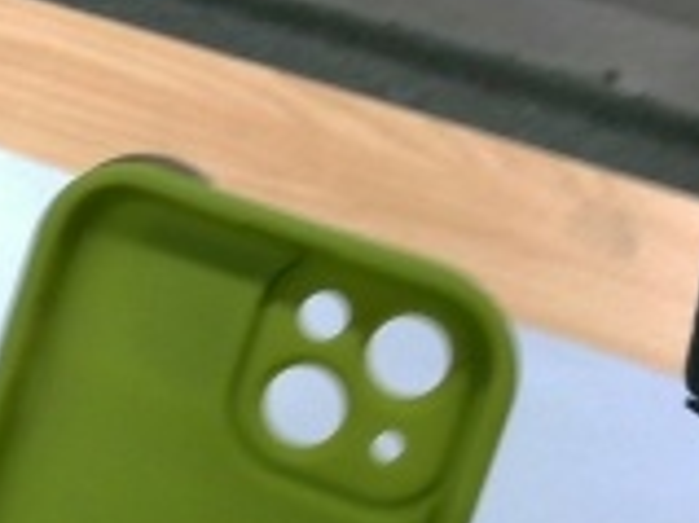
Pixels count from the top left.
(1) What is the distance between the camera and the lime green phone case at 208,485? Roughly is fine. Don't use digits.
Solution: Fifteen centimetres.
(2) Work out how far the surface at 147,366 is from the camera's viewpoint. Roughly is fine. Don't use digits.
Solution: Fifteen centimetres.
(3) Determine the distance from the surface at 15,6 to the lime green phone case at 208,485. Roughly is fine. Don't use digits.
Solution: Twenty-seven centimetres.
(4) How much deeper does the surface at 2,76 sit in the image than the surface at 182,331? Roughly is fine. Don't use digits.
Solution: Eighteen centimetres.
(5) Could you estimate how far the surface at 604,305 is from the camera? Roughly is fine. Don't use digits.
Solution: Thirty-one centimetres.
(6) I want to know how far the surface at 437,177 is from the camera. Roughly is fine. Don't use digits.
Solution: Thirty-four centimetres.
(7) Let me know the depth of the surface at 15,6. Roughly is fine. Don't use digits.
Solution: Thirty-six centimetres.
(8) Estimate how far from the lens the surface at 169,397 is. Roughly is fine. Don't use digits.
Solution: Fifteen centimetres.
